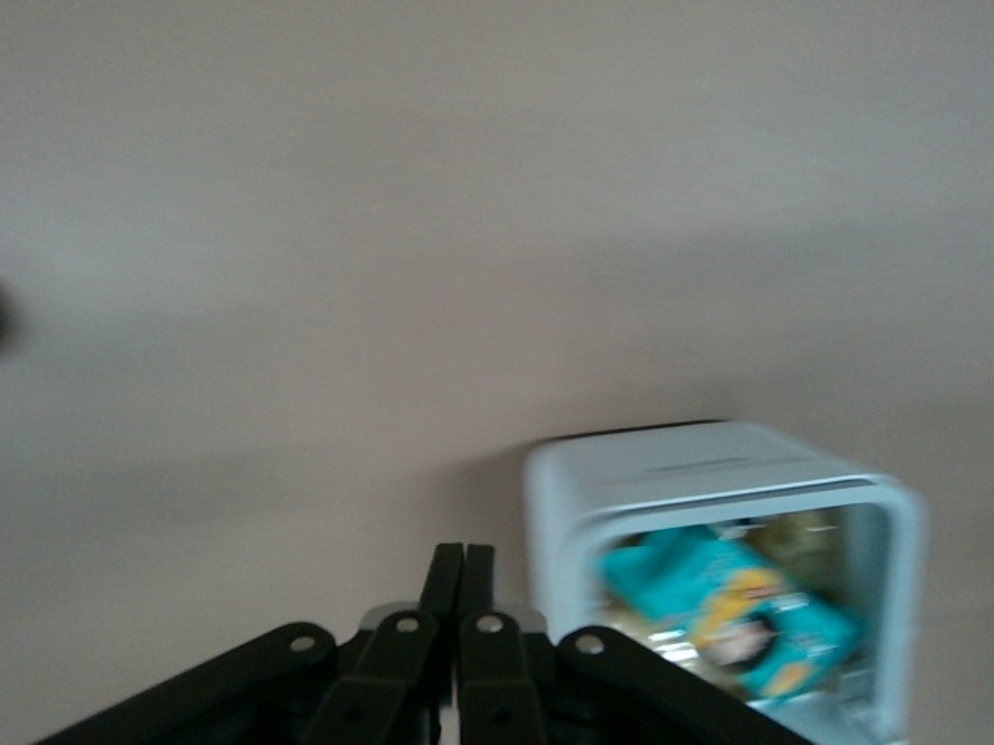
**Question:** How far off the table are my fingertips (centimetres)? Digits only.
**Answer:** 18.0

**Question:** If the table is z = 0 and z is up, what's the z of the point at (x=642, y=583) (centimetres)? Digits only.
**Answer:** 11.2

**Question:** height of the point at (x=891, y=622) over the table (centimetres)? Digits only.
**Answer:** 13.1

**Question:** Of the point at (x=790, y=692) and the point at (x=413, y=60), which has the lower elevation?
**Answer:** point at (x=413, y=60)

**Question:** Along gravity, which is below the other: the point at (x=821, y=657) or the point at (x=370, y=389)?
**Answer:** point at (x=370, y=389)

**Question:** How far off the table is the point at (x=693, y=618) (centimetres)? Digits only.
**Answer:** 11.6

